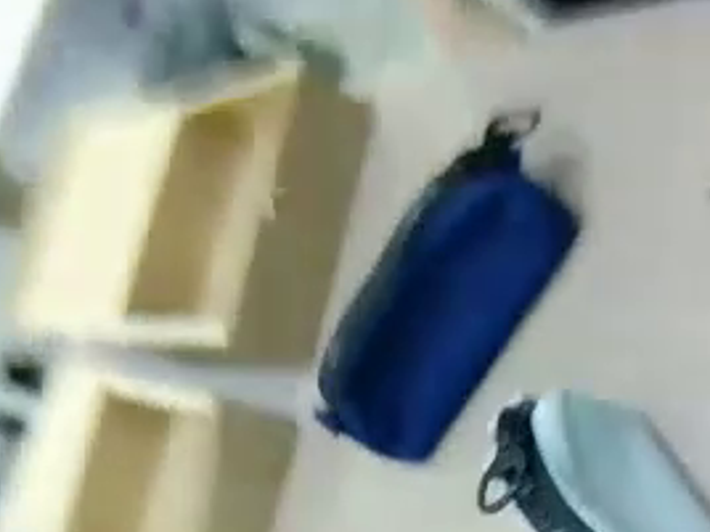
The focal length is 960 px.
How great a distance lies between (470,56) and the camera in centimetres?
77.2

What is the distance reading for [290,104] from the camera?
2.573ft

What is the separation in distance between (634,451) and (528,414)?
6.4 cm

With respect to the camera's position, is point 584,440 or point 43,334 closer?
point 584,440

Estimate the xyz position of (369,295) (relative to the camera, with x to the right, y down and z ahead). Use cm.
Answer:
(0.9, 1.8, 61.7)

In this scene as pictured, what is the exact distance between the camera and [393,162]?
795 mm

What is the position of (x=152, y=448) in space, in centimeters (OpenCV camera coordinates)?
(-18.9, 16.9, 87.4)

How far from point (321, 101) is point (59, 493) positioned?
0.426 meters

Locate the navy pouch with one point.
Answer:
[443, 310]

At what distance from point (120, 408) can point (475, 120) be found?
0.407m

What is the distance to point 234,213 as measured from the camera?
0.946 metres

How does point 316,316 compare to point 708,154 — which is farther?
point 316,316

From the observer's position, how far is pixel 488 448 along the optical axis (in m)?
0.620

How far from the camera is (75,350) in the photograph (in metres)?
1.104

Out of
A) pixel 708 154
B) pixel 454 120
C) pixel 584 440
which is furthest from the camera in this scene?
pixel 454 120

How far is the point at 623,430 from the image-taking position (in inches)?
20.29

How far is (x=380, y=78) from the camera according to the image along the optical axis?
838mm

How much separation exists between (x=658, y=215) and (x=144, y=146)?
21.26 inches
